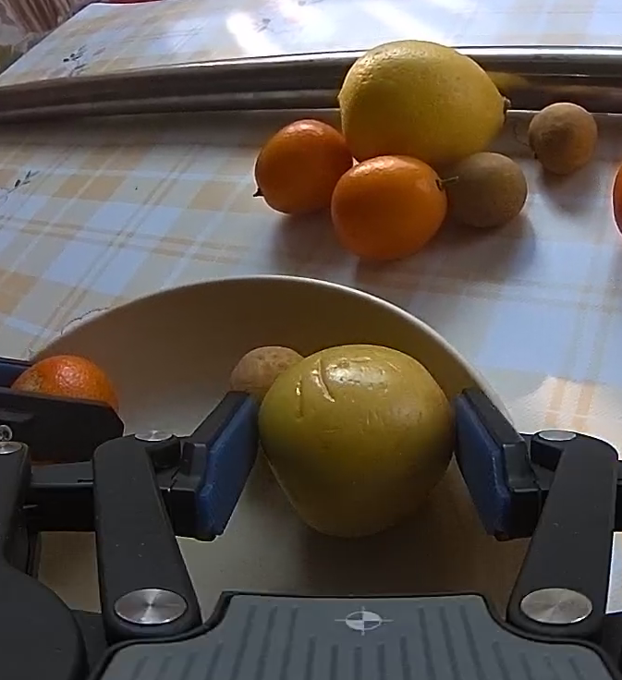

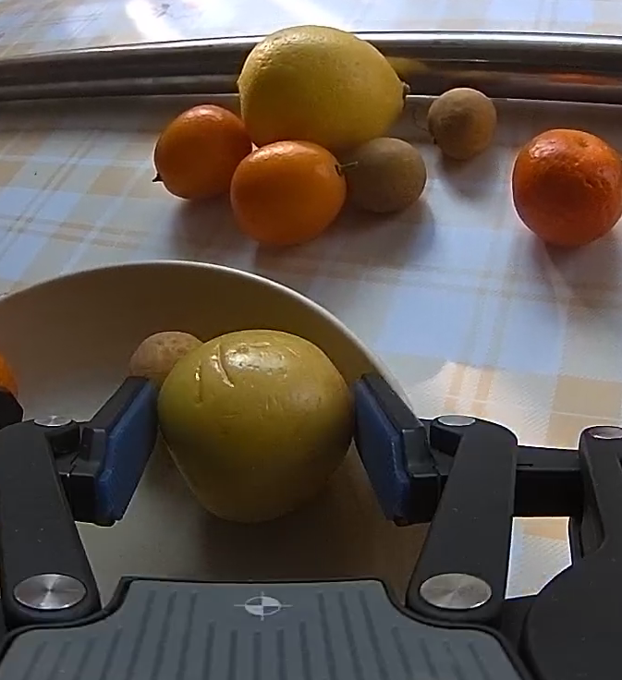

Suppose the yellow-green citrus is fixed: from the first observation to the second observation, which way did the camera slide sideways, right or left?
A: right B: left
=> A
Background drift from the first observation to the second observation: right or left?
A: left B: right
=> A
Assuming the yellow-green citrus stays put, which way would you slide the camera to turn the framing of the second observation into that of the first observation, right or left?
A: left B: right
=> A
